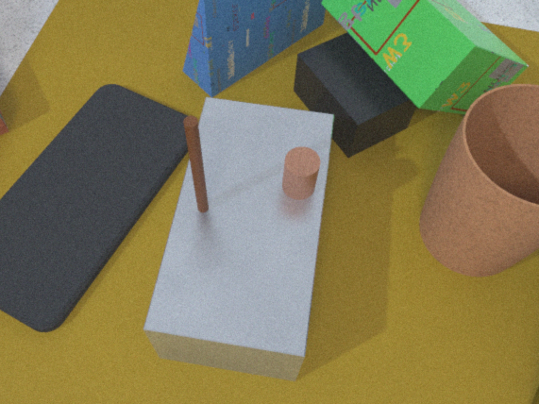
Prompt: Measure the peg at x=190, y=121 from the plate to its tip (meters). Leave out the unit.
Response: 0.067

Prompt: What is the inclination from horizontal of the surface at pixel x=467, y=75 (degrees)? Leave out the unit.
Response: 90

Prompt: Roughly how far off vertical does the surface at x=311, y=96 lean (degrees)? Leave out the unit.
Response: 0

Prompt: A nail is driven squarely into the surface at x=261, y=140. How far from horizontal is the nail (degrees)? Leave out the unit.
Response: 90

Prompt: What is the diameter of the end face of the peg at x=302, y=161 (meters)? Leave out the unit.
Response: 0.017

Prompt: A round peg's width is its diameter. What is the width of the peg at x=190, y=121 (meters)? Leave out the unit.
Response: 0.005

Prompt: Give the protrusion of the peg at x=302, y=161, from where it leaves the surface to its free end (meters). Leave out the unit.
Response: 0.022

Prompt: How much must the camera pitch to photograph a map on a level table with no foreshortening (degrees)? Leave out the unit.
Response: 30

